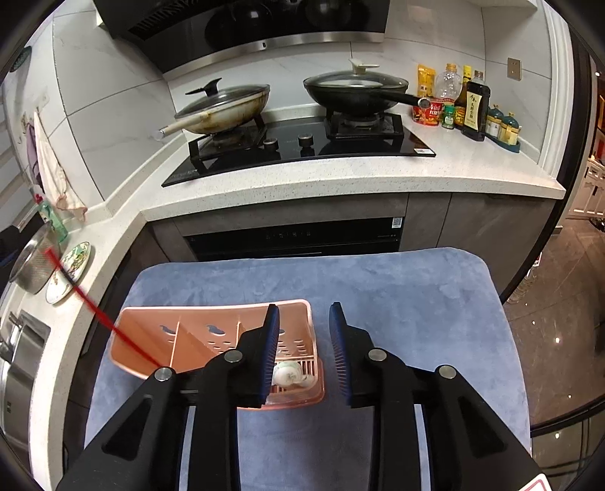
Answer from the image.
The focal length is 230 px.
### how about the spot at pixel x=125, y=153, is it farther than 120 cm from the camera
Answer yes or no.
No.

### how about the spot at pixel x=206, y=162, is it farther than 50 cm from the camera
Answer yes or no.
Yes.

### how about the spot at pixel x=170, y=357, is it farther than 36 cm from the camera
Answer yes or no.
No.

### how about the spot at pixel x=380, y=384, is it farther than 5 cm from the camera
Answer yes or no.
Yes.

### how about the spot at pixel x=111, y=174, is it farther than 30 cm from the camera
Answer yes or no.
Yes.

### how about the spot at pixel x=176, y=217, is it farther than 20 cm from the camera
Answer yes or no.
Yes.

